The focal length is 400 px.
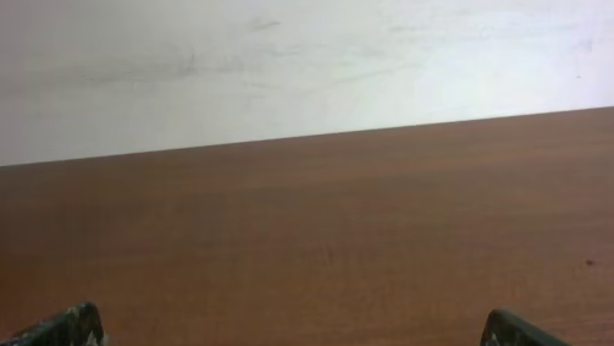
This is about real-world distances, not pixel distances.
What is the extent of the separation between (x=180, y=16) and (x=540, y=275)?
20.57 inches

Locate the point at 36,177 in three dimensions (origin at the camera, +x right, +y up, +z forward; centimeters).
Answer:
(-41.7, -0.7, 59.8)

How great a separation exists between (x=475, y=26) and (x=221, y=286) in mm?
480

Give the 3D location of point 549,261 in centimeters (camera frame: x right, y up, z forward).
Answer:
(20.8, -7.5, 33.8)

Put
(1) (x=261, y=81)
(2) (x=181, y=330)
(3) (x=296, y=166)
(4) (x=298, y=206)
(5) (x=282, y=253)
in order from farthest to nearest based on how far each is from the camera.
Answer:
(1) (x=261, y=81)
(3) (x=296, y=166)
(4) (x=298, y=206)
(5) (x=282, y=253)
(2) (x=181, y=330)

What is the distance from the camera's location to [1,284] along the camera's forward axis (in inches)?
15.06

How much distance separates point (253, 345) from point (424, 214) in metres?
0.222

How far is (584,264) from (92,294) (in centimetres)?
43.4

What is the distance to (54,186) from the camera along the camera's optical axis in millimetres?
565

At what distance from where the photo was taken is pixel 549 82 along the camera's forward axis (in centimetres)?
59.5

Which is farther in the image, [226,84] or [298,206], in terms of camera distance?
[226,84]

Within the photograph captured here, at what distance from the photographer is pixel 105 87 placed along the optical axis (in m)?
0.592

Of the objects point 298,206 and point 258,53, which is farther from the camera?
point 258,53

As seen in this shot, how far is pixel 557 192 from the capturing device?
1.400 feet

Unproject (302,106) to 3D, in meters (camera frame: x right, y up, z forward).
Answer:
(-0.008, 0.100, 0.610)

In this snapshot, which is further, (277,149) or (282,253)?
(277,149)

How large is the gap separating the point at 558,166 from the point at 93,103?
64.7cm

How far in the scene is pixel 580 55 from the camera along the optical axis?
57.6 centimetres

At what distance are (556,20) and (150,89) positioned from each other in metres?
0.585

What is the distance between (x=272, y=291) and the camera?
339mm

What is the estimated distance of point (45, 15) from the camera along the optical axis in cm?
54.4

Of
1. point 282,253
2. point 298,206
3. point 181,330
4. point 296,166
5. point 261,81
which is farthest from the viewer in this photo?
point 261,81

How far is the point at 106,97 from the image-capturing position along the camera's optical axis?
0.599 m
